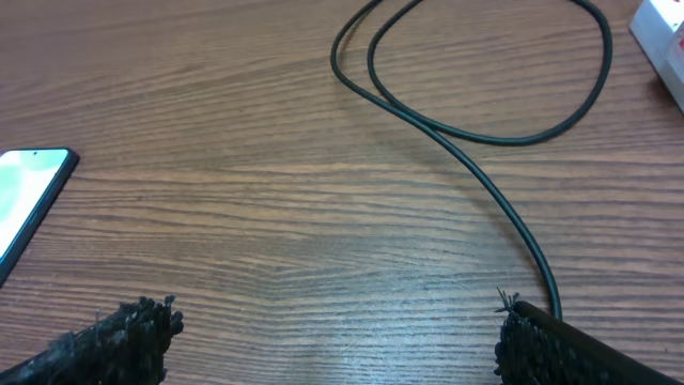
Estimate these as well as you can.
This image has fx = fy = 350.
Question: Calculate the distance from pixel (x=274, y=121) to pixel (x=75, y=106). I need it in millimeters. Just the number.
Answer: 211

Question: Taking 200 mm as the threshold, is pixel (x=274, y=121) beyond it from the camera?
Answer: Yes

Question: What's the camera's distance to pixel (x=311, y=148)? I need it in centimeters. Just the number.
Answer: 24.8

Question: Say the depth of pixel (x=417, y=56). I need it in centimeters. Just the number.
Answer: 27.8

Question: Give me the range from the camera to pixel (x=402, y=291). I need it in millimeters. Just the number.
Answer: 183

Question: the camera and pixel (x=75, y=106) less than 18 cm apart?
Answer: No

